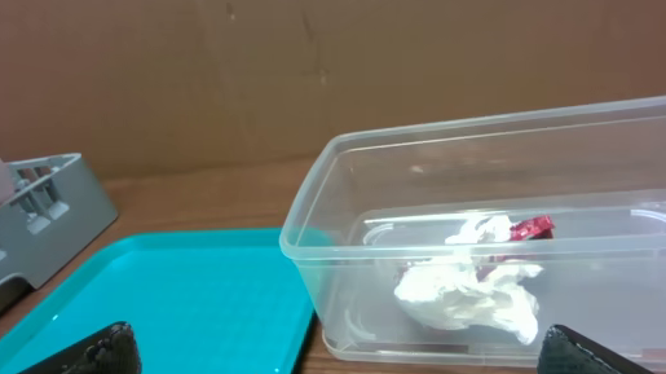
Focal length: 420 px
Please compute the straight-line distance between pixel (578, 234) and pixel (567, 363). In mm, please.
328
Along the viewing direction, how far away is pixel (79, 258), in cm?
54.0
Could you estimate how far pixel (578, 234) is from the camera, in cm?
36.4
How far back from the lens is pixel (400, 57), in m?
0.563
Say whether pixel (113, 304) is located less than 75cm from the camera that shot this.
Yep.
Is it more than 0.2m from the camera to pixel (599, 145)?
Yep.
